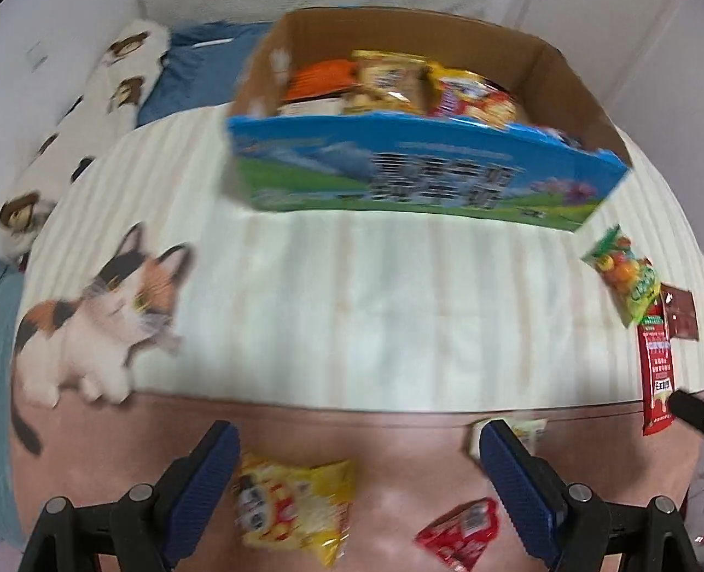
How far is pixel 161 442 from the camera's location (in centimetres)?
21.4

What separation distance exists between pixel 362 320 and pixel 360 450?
99 mm

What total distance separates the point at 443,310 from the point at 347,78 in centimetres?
27.5

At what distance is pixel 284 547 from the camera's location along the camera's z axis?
0.643 ft

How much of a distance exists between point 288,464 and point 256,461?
0.025m

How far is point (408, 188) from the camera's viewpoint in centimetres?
26.9

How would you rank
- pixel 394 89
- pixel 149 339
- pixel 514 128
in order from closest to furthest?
pixel 514 128 < pixel 149 339 < pixel 394 89

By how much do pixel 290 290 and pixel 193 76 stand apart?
45.70 inches

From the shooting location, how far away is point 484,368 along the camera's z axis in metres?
0.245

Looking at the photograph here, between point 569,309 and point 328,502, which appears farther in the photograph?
point 569,309

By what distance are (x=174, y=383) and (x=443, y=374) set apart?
21.1 cm

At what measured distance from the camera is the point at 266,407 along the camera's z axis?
233mm

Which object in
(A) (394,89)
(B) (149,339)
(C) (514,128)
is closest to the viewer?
(C) (514,128)

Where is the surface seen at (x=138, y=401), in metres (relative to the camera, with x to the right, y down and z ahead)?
(-0.175, 0.088, 0.221)

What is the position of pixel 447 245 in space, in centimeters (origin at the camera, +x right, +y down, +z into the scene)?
(8.2, -3.6, 28.2)

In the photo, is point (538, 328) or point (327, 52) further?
point (327, 52)

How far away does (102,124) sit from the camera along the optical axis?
2.373ft

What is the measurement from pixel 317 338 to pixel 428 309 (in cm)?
8.9

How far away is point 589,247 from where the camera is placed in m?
0.283

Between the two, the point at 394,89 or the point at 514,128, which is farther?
the point at 394,89

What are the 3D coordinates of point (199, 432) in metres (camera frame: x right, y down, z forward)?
(-0.119, 0.109, 0.221)

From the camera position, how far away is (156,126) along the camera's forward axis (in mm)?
337

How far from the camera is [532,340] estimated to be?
25.1 cm
